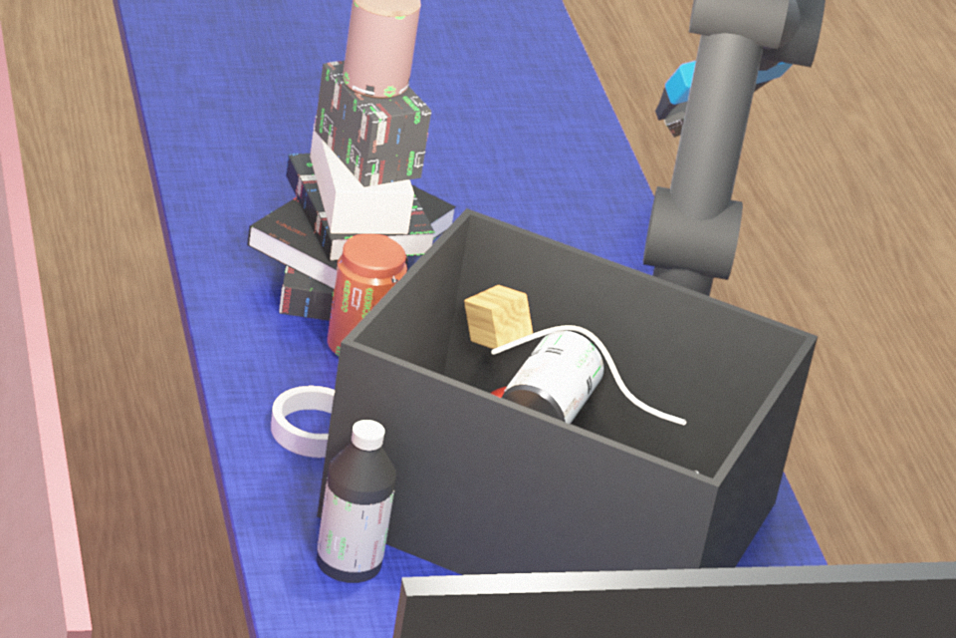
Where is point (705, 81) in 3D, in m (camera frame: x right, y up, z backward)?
(0.242, 0.253, -3.017)

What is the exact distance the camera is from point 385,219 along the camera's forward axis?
3.170 m

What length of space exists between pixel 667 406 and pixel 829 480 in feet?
5.172

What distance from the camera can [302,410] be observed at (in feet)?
10.001

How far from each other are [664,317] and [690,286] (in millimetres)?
157

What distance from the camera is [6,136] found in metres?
2.930

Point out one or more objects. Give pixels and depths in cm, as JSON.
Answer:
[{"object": "can", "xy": [380, 47], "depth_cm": 309.4}]

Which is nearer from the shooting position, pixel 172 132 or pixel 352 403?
pixel 352 403

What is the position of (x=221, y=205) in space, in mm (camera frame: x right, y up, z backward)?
(-304, 134, -3357)

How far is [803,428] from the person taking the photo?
15.265ft

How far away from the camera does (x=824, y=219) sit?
5203 millimetres

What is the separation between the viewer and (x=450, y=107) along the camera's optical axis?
362.2 cm

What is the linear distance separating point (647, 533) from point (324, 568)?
333 mm

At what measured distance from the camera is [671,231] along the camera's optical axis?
3.069m

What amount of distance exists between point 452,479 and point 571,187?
0.781 meters

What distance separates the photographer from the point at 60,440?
8.292 feet

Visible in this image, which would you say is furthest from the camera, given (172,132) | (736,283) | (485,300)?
(736,283)

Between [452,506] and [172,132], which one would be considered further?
[172,132]
